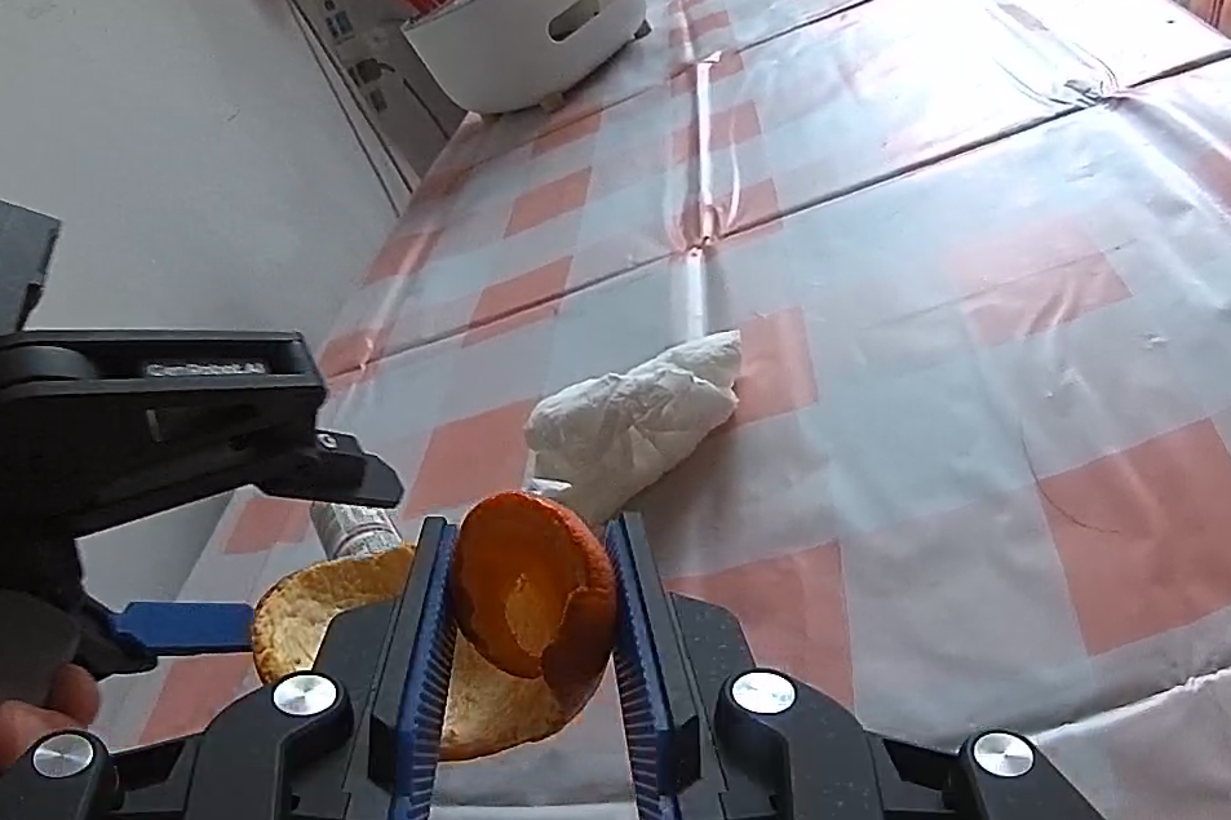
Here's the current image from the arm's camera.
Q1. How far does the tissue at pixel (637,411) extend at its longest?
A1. It's 2.7 inches long.

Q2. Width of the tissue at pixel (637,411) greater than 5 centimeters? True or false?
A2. False.

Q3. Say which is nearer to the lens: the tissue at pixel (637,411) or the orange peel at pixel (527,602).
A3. The closer one is the orange peel.

